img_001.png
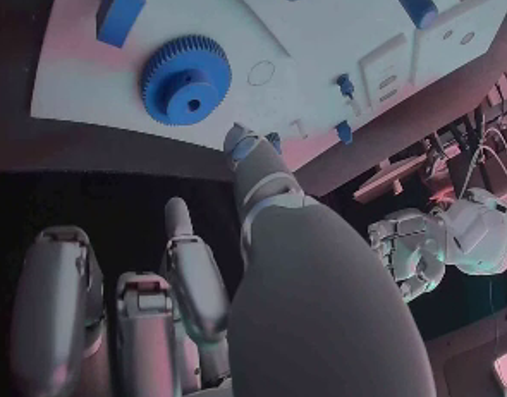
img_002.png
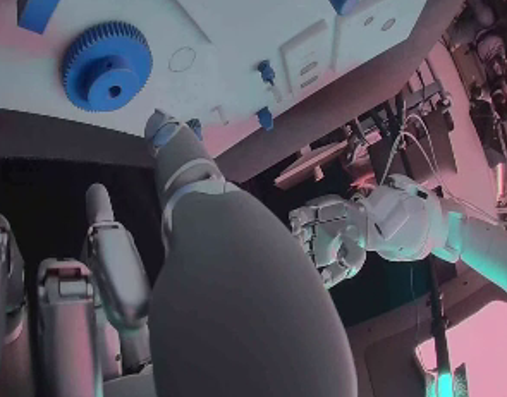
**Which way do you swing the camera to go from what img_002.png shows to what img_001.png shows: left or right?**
left

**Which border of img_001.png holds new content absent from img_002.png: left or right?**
left

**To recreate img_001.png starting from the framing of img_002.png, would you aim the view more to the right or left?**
left

